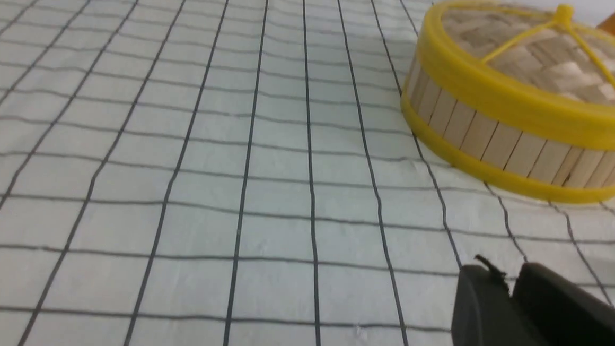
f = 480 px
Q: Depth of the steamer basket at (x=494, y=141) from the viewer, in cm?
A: 36.5 cm.
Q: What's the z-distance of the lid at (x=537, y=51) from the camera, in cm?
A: 37.1 cm.
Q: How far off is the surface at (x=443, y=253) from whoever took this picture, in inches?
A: 12.3 in.
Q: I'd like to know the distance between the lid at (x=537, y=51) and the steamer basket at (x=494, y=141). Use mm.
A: 78 mm.
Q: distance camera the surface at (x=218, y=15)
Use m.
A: 0.555 m.
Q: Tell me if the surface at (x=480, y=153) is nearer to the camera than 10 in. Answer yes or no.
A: No.
